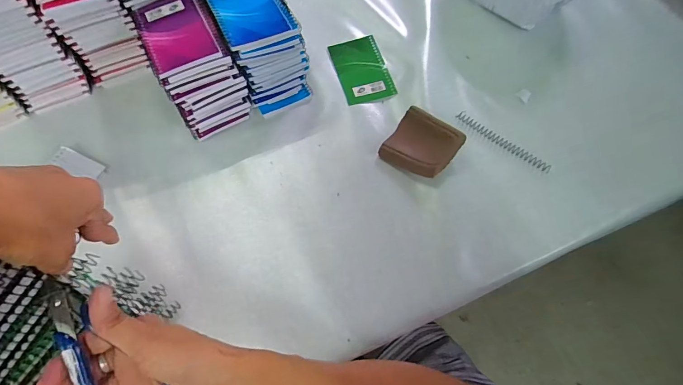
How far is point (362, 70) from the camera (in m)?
0.57
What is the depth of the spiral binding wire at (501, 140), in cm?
50.1
